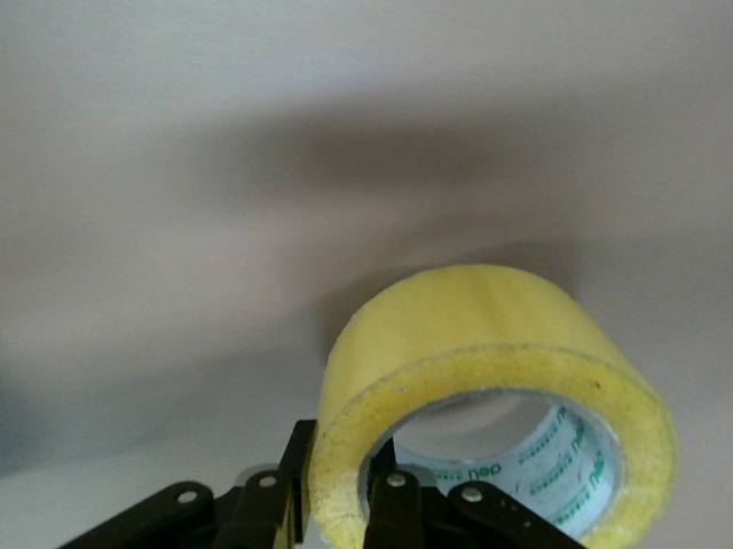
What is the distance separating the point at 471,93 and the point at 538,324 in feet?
0.242

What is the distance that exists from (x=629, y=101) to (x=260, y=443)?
19.4 cm

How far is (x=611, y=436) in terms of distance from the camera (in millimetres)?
126

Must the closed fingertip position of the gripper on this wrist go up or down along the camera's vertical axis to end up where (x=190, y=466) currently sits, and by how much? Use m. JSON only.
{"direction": "down", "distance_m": 0.022}

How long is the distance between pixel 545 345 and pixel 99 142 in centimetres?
14.3

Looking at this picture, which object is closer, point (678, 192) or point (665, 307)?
point (678, 192)

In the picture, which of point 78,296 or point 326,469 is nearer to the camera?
point 326,469

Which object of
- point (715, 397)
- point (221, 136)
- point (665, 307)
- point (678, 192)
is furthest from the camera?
point (715, 397)

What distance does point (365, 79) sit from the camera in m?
0.133

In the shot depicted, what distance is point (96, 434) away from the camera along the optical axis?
0.613 ft

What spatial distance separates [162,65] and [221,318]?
86mm

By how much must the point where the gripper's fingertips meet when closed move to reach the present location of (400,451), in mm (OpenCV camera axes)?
(23, 11, 24)

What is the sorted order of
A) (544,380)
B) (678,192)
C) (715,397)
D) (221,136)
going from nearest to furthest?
(544,380), (221,136), (678,192), (715,397)

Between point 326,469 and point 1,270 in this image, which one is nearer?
point 326,469

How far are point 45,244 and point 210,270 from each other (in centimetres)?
5.5

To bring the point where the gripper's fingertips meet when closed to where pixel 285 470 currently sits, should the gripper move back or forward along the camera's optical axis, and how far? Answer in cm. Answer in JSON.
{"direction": "back", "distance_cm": 3.9}

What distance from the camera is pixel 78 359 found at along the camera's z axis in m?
0.170

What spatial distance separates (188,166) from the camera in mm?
141

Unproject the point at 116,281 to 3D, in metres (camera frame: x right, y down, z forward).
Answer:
(-0.090, 0.001, 0.157)

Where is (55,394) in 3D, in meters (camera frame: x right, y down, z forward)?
(-0.126, 0.046, 0.176)

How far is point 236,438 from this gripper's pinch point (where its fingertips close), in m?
0.057

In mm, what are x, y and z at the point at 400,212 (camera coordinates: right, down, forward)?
(10, -23, 153)

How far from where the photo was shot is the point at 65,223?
0.146 meters

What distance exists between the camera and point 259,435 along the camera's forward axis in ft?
0.637

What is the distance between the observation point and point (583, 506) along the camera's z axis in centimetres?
14.5

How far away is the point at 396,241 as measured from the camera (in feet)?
0.519

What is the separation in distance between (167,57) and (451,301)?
10.9 centimetres
